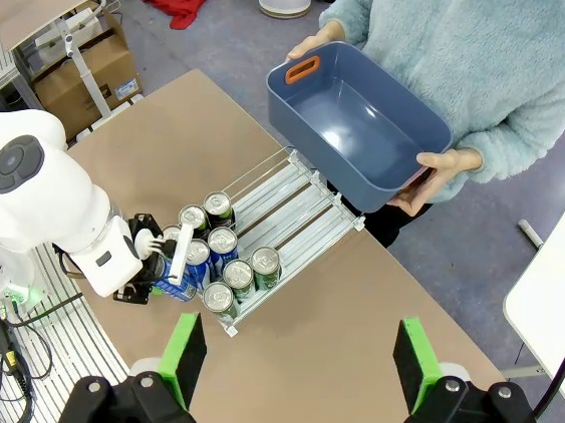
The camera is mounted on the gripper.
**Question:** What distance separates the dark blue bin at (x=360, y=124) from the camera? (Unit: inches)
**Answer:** around 27 inches

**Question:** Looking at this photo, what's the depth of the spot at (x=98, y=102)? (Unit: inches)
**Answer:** around 71 inches

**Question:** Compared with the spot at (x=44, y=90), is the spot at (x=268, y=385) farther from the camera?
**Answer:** no

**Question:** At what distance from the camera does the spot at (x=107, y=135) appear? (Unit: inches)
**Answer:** around 36 inches

